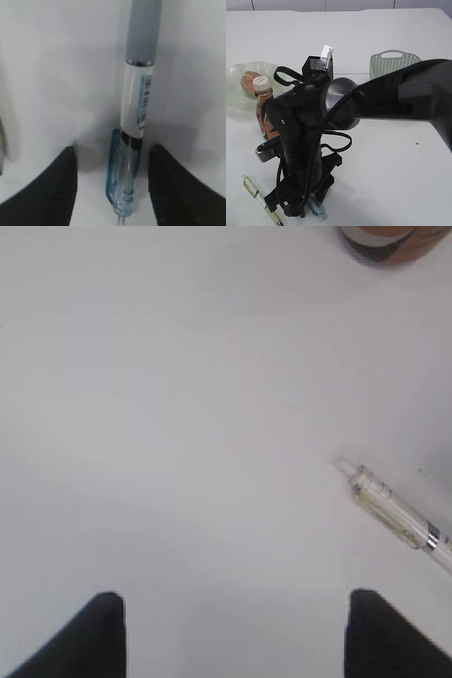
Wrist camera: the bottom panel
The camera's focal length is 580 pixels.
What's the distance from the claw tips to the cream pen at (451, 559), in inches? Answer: 7.7
